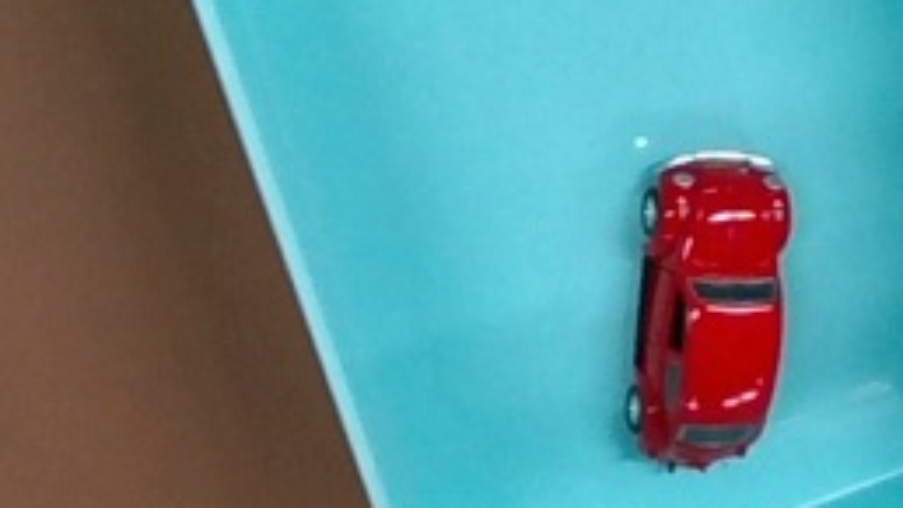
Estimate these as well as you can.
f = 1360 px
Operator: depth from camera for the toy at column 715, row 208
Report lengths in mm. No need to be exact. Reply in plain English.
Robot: Its depth is about 441 mm.
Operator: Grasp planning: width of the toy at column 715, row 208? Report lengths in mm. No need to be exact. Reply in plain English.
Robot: I'd say 46 mm.
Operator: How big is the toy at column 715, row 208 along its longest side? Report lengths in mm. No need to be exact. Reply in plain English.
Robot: Estimated 107 mm.
